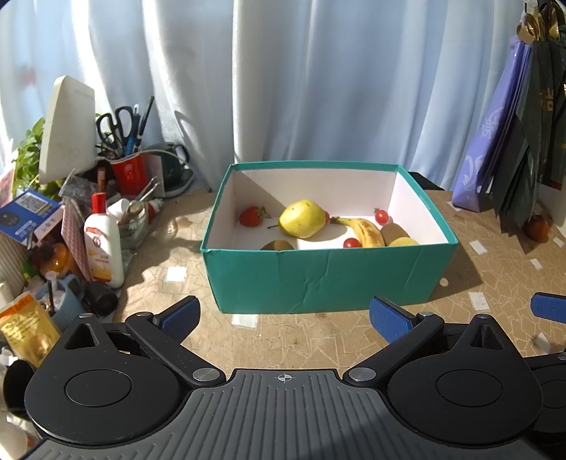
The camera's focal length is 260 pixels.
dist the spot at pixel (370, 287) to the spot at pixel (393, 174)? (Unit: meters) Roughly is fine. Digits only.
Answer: 0.23
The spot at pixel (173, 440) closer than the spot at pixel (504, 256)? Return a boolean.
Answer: True
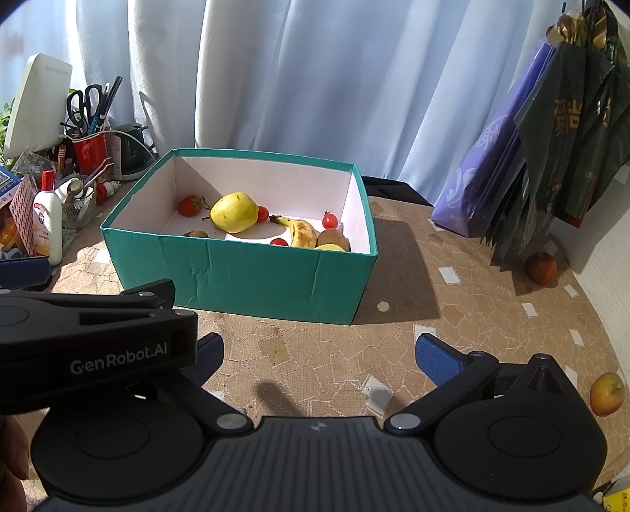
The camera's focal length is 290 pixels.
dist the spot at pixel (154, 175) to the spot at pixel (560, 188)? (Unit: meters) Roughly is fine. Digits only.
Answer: 0.63
